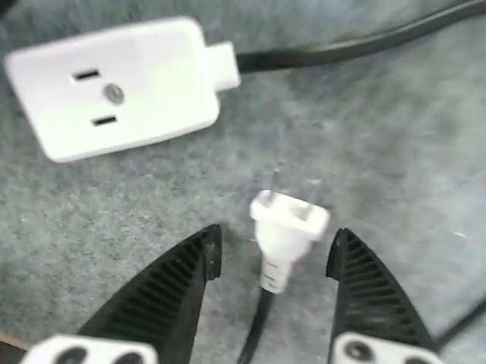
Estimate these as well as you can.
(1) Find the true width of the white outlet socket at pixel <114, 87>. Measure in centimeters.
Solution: 3 centimeters
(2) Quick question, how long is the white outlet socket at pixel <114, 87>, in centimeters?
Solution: 6 centimeters
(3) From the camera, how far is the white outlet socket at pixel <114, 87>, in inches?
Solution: 3 inches
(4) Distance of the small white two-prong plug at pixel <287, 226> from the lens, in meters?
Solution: 0.11 meters
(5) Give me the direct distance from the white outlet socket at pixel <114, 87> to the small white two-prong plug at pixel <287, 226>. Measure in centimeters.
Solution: 7 centimeters
